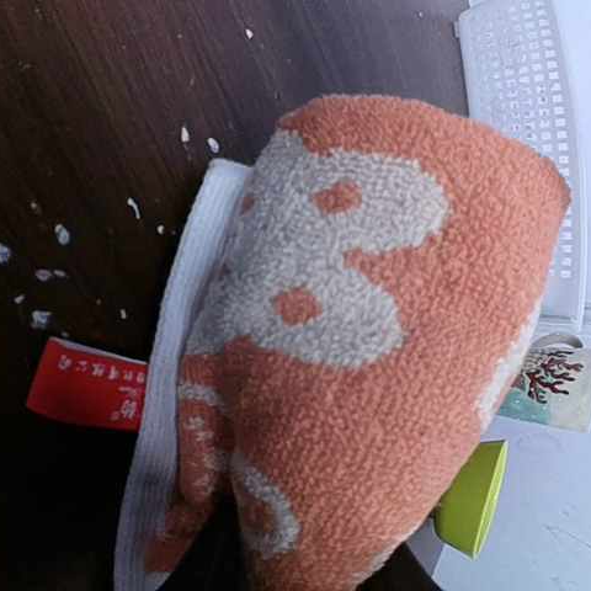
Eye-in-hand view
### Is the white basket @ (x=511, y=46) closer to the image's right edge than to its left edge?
yes

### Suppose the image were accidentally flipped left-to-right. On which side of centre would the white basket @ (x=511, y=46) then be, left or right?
left

